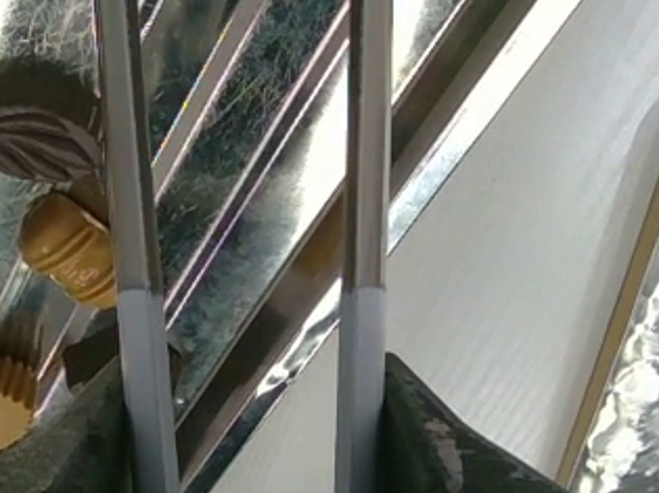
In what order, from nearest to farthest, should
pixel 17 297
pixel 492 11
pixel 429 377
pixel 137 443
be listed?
pixel 137 443, pixel 492 11, pixel 17 297, pixel 429 377

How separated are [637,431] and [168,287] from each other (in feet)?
0.575

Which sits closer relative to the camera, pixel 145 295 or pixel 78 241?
pixel 145 295

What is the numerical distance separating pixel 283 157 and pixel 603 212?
9.5 centimetres

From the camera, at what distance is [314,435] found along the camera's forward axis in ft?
1.009

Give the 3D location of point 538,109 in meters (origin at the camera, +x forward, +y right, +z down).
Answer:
(0.240, 0.054, -0.036)

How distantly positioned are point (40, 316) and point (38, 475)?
176 millimetres

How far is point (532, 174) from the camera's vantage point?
25.3 centimetres

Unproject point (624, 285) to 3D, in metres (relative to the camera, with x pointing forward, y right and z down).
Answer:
(0.281, 0.089, 0.012)

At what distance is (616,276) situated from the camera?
279 mm

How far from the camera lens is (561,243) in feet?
0.883

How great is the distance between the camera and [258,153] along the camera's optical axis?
0.235 metres

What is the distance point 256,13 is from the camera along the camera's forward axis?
0.696 ft

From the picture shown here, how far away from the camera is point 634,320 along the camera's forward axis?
0.949 feet

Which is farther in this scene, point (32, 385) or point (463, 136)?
point (32, 385)

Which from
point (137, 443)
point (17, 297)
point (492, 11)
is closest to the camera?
point (137, 443)

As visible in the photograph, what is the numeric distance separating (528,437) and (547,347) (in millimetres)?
44

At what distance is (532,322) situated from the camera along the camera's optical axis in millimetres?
287

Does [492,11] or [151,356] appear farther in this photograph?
[492,11]

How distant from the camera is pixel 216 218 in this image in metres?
0.246

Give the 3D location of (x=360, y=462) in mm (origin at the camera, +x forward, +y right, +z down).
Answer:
(119, 4, 28)

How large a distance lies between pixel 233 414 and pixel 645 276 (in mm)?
132

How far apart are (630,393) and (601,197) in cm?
8.4
